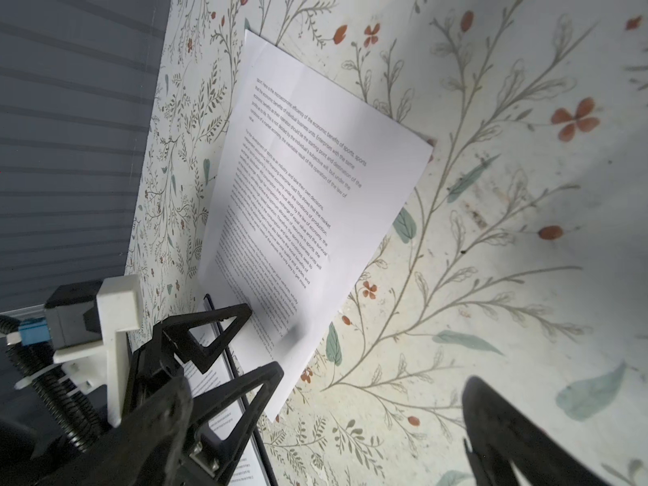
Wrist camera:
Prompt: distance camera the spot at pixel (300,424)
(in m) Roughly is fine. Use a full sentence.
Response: Measured from the camera, the spot at pixel (300,424) is 0.26 metres away.

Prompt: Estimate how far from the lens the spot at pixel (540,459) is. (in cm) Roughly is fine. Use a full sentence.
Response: In camera coordinates, the spot at pixel (540,459) has a depth of 6 centimetres.

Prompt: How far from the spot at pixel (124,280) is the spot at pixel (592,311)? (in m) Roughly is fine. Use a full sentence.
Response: The 3D distance between the spot at pixel (592,311) and the spot at pixel (124,280) comes to 0.26 metres.

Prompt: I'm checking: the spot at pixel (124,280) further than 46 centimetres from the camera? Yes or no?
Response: No

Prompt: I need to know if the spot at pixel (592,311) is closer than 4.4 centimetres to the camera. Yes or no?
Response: No

